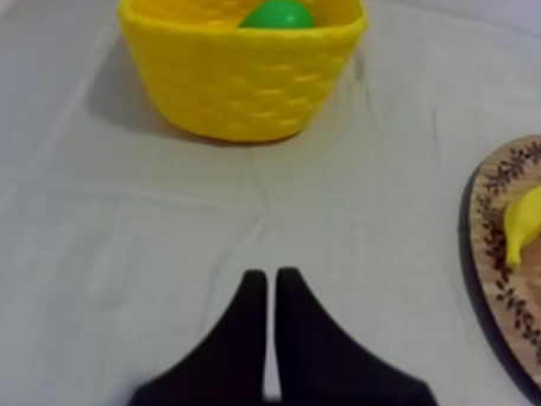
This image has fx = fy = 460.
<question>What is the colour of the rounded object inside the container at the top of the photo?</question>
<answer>Green</answer>
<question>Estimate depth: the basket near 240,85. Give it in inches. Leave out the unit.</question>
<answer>13.0</answer>
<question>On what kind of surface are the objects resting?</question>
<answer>The objects are resting on a flat surface covered with a pale, lightly creased cloth or sheet.</answer>
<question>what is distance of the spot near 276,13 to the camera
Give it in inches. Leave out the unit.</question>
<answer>16.1</answer>
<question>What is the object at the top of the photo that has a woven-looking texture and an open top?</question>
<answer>A basket</answer>
